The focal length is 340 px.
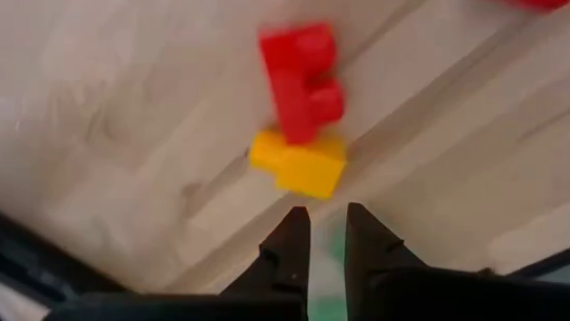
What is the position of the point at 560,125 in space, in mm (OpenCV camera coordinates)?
(178, -22, 229)

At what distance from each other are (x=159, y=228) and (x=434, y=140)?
232mm

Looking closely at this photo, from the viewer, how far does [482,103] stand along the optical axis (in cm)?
22.3

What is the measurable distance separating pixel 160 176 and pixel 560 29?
0.274m

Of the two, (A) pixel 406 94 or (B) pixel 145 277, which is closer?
(A) pixel 406 94

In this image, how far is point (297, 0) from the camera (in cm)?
19.6

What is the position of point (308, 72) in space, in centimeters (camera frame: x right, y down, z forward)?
(1.3, -4.9, 19.2)

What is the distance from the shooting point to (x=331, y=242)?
0.949 feet

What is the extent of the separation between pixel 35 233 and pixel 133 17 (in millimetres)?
230

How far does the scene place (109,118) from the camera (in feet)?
0.786

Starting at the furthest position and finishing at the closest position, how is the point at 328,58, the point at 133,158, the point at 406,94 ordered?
1. the point at 133,158
2. the point at 406,94
3. the point at 328,58

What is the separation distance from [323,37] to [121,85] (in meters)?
0.139

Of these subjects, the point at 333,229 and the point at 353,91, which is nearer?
the point at 353,91

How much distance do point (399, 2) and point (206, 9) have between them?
0.110 meters

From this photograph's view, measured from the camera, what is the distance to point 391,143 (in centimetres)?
24.1

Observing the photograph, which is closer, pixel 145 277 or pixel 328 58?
pixel 328 58

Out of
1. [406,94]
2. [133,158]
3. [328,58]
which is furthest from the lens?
[133,158]

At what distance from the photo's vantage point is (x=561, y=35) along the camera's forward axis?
7.90 inches

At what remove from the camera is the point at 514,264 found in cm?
29.5

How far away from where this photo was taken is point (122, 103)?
9.18 inches

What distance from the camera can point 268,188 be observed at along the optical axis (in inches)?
10.43

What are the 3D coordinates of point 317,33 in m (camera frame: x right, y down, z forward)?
(0.016, -0.067, 0.181)

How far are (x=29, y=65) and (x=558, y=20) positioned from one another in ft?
1.065
